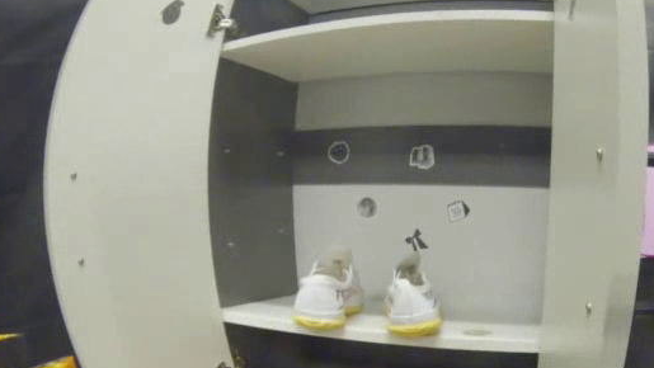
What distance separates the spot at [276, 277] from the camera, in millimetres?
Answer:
760mm.
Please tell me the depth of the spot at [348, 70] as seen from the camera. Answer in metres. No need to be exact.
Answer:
0.72m.
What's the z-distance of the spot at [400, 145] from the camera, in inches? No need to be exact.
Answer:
29in.
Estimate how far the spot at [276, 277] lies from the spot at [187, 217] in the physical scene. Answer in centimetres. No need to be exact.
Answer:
28cm.
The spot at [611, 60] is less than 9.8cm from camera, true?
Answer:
No.
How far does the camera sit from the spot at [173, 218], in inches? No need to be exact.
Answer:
21in.
